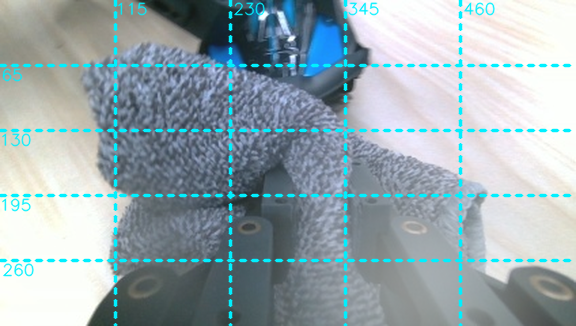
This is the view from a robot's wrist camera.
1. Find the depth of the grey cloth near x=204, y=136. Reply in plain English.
It's 75 millimetres away.
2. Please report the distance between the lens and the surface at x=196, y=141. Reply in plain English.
It's roughly 75 millimetres from the lens.
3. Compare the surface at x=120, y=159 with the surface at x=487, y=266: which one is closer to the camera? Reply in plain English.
Going with the surface at x=120, y=159.
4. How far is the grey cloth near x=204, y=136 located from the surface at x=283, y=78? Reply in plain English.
It comes to 45 millimetres.
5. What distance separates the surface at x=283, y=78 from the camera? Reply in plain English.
108 millimetres, roughly.
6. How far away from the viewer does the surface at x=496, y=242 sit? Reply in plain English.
108 millimetres or so.
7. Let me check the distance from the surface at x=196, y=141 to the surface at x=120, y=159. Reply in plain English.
It comes to 19 millimetres.
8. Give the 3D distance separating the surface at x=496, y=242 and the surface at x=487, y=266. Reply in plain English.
It's about 10 millimetres.
